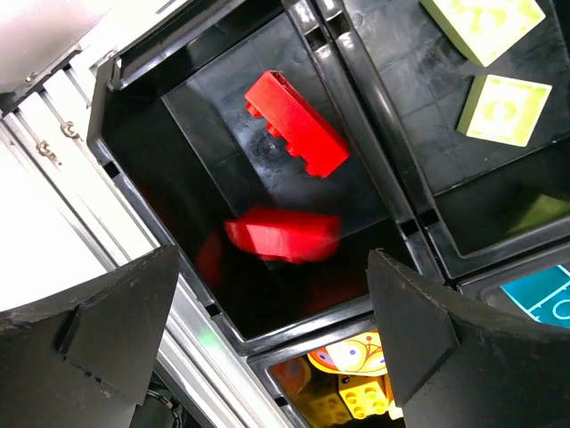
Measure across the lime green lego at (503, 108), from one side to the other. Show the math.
Actual size ≈ 3.2 cm
Edges: (497, 142), (510, 79)
Size in the image = √((510 - 497)² + (142 - 79)²) = 64 px
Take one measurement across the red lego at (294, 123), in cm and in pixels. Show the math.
Actual size ≈ 6.2 cm
Edges: (255, 82), (336, 167)
Size in the image = √((336 - 255)² + (167 - 82)²) = 117 px
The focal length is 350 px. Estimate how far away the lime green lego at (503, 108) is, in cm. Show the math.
Distance from the camera = focal length × actual size / size in the image = 350 × 3.2 / 64 = 17.5 cm
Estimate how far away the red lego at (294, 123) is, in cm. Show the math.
Distance from the camera = focal length × actual size / size in the image = 350 × 6.2 / 117 = 18.5 cm
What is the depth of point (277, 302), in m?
0.216
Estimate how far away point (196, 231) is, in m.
0.200
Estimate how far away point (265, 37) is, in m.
0.207
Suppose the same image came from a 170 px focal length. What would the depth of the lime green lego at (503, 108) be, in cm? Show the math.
Distance from the camera = focal length × actual size / size in the image = 170 × 3.2 / 64 = 8.5 cm
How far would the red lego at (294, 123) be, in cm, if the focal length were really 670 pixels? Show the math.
Distance from the camera = focal length × actual size / size in the image = 670 × 6.2 / 117 = 35.5 cm
